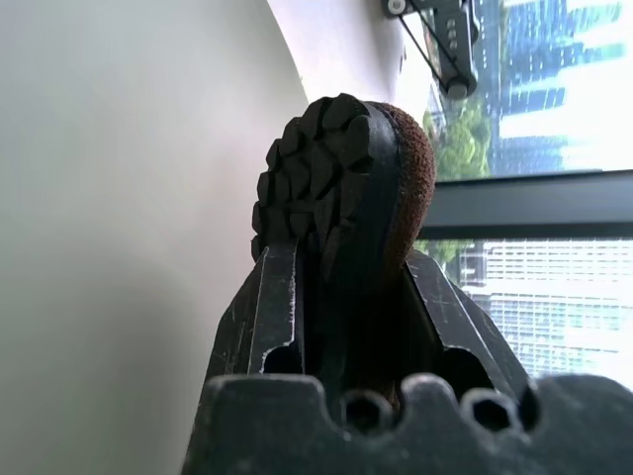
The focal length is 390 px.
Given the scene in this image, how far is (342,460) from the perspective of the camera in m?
0.047

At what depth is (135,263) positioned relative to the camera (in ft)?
0.356

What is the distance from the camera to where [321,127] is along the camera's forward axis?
0.091 meters

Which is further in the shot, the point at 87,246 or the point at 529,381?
the point at 87,246

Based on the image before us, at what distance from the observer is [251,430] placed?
5.1 cm

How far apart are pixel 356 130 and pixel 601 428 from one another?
60 mm

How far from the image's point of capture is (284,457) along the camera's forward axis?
0.156 ft

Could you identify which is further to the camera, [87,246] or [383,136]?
[87,246]

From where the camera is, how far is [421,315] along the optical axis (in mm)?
69

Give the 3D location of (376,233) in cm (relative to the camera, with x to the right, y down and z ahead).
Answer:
(1.2, -0.1, 7.2)

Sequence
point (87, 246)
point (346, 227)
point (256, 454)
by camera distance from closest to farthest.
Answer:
point (256, 454), point (346, 227), point (87, 246)

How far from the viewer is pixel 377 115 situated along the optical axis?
0.077 metres

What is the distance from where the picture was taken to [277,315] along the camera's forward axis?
65 mm

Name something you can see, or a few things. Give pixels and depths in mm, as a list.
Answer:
- sole [316,178]: 87 mm

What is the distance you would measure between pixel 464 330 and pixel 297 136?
0.061 m

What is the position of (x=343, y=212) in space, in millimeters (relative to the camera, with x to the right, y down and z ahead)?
(6, -5, 74)
